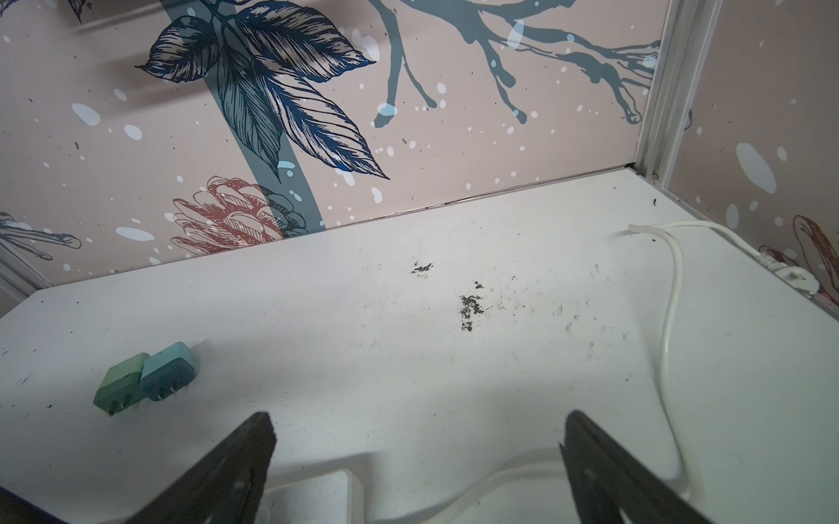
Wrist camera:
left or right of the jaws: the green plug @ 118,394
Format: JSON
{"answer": "left"}
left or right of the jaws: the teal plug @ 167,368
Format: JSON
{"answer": "left"}
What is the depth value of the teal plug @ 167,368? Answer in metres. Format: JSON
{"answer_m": 0.311}
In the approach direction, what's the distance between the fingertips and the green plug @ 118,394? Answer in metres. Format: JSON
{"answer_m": 0.156}
